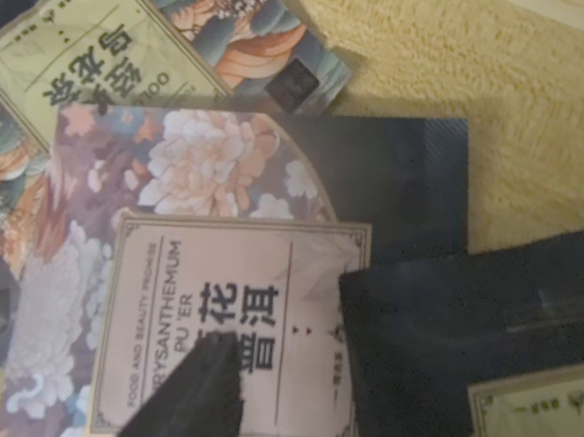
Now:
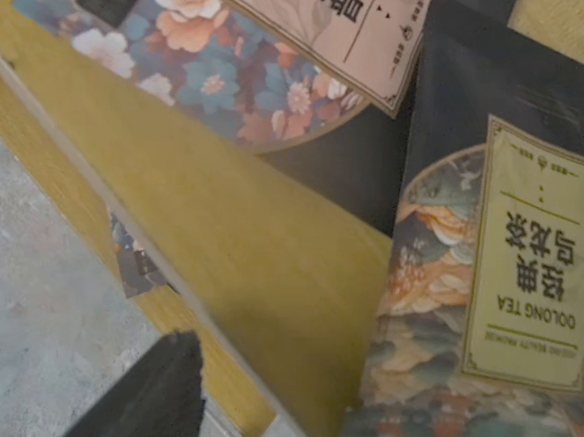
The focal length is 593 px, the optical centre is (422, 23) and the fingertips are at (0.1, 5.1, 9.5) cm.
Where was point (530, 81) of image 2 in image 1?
[517, 296]
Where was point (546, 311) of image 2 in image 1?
out of view
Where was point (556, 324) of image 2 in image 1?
out of view
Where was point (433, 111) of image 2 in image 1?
[391, 424]
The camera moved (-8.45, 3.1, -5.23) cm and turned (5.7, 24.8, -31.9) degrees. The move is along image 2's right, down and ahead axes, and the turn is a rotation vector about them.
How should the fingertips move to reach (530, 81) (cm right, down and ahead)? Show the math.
In image 1: (517, 296)
Lens distortion: small
Corrected for the turn = (517, 296) rotated by (-5.7, -24.8, 31.9) degrees = (62, 330)
Shift in x = 62 - 530 = -468 px
Pixels from centre = 62 - 422 = -360 px
Depth = (focal length · move right - pixels from centre · move ahead) / shift = (593 · (-8.45) - (-360) · (-5.23)) / (-468) = (-5010.85 - 1882.8) / (-468) = -6893.65 / (-468) = 14.7 cm
Right of the camera = (x - centre x) · depth / focal length = (530 - 422) · 14.7 / 593 = 2.7 cm
Down from the camera = (y - centre y) · depth / focal length = (81 - 23) · 14.7 / 593 = 1.4 cm
Offset = (right, down, depth) - fingertips = (2.7, 1.4, 14.7) - (0.1, 5.1, 9.5) = (2.6, -3.7, 5.2) cm
Between the fingers? no
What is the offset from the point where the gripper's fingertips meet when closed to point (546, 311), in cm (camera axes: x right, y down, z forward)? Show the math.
In image 1: out of view, so can't triangulate
Depth ≈ 12.0 cm
Right of the camera ≈ 2.5 cm
Down from the camera ≈ 5.4 cm
Offset = (right, down, depth) - fingertips = (2.5, 5.4, 12.0) - (0.1, 5.1, 9.5) = (2.4, 0.3, 2.5) cm
Between the fingers? no
